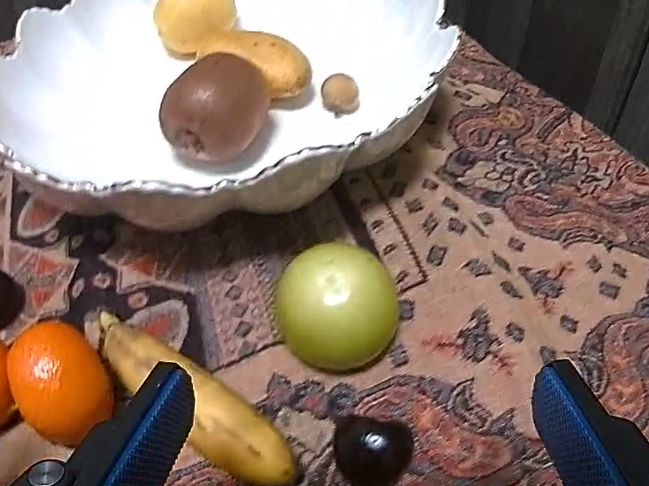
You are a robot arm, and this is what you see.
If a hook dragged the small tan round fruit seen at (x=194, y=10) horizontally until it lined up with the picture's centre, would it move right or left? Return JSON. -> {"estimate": "right"}
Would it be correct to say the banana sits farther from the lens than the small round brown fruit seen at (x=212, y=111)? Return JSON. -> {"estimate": "no"}
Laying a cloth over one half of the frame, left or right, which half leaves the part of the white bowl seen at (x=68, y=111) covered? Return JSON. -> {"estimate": "left"}
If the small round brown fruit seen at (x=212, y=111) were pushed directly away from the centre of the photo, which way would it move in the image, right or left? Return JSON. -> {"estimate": "left"}
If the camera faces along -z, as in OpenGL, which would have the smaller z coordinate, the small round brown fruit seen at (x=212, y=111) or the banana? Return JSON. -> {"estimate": "the small round brown fruit"}
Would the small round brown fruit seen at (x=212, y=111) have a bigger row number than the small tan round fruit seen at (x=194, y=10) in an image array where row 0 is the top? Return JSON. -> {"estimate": "yes"}
